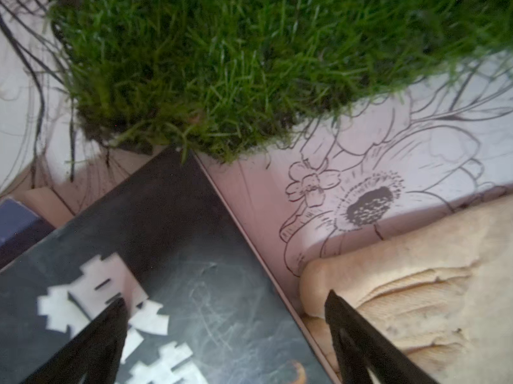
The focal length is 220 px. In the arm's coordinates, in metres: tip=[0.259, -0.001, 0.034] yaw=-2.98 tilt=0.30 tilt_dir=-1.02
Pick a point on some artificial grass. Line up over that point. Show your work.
Artificial grass: at (202, 75)
Spot straight below the gripper: (230, 306)
Offset right in the picture ≈ -0.014 m
Offset up in the picture ≈ 0.095 m
Picture right, in the arm's axes = (cos(yaw), sin(yaw)) = (cos(-2.98), sin(-2.98)) = (-0.987, -0.161)
Picture up, in the arm's axes = (-sin(yaw), cos(yaw)) = (0.161, -0.987)
Move = offset right · picture right + offset up · picture up = -0.014 · (-0.987, -0.161) + 0.095 · (0.161, -0.987) = (0.029, -0.092) m
Goal = tip + move = (0.259, -0.001) + (0.029, -0.092) = (0.288, -0.093) m
Distance to move = √(0.029² + (-0.092)²) = 0.096 m
Lined up before moving (within 0.02 m)? 0.096 ≥ 0.02, so no
